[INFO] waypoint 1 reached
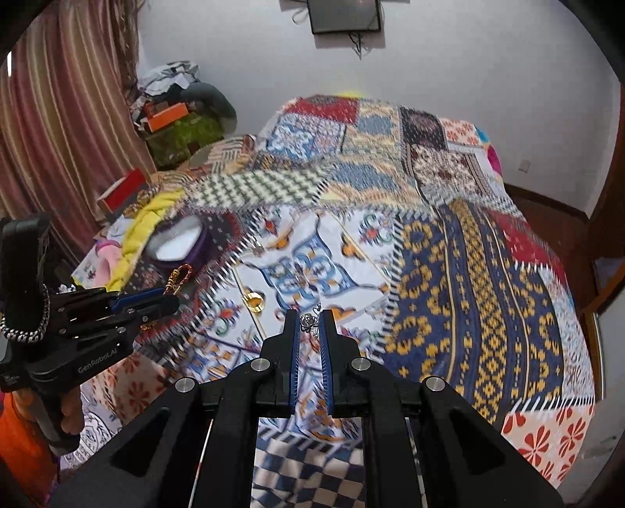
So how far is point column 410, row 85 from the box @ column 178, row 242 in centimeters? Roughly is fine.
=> 148 cm.
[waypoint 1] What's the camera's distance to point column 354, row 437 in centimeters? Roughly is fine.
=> 14 cm.
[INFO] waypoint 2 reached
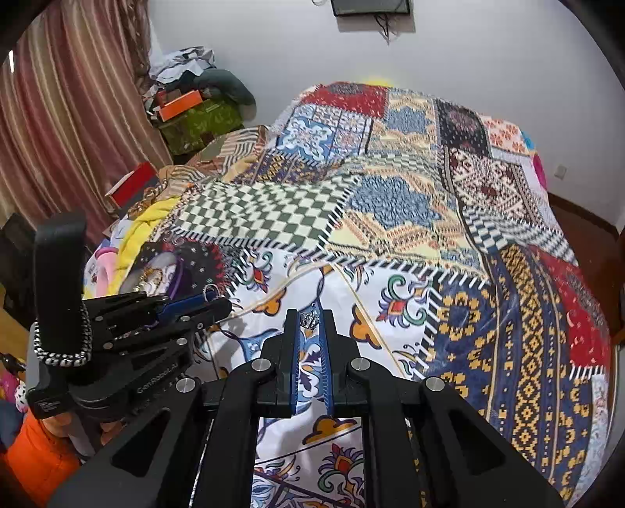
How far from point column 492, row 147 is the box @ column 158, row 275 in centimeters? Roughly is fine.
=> 73 cm.
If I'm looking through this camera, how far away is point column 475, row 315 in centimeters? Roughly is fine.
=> 16 cm.
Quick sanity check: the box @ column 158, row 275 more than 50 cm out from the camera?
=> No.
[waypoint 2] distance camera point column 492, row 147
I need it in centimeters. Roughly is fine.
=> 42 cm.
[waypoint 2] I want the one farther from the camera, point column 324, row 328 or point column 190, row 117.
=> Point column 190, row 117.
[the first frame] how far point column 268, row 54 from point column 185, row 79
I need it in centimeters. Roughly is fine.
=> 59 cm.
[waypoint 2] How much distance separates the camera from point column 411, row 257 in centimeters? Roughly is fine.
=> 21 cm.
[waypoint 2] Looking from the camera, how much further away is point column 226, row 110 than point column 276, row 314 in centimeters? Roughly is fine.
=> 117 cm.
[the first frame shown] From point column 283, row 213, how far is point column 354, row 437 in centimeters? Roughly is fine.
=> 28 cm.
